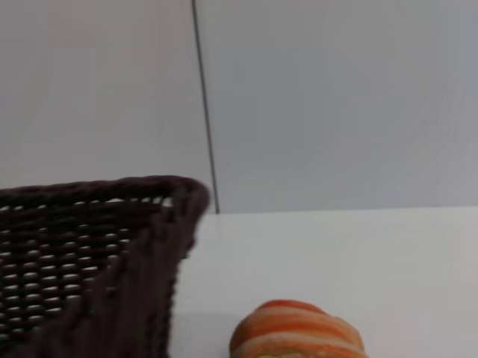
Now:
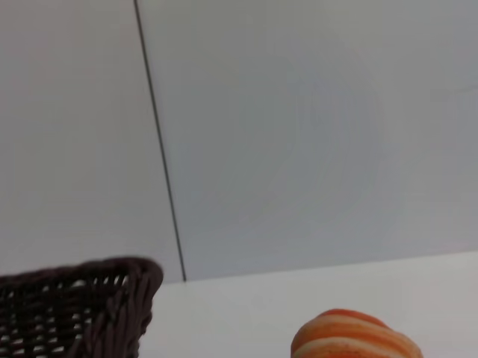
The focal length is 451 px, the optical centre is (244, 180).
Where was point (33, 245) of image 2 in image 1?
[64, 163]
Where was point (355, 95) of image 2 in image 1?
[421, 21]
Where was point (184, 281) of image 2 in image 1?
[217, 213]
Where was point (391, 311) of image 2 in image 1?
[434, 259]
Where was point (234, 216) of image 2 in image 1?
[271, 149]
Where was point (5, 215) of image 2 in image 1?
[36, 130]
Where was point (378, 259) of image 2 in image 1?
[421, 206]
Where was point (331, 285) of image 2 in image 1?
[368, 228]
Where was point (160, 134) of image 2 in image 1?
[199, 54]
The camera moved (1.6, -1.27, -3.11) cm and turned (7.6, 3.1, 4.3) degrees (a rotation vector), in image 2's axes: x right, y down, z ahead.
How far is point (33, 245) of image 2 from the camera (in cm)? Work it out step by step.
Match in image 1: (64, 163)
Lens distortion: small
Corrected for the turn = (64, 163) rotated by (-7.6, -3.1, -4.3) degrees = (35, 238)
Disparity in y = 238 - 245 = -7 px, too small to triangulate
Depth ~ 61.4 cm
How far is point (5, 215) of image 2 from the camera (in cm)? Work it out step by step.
Match in image 1: (36, 130)
Lens distortion: small
Corrected for the turn = (36, 130) rotated by (-7.6, -3.1, -4.3) degrees = (5, 206)
Disparity in y = 206 - 215 = -9 px, too small to triangulate
Depth ~ 60.7 cm
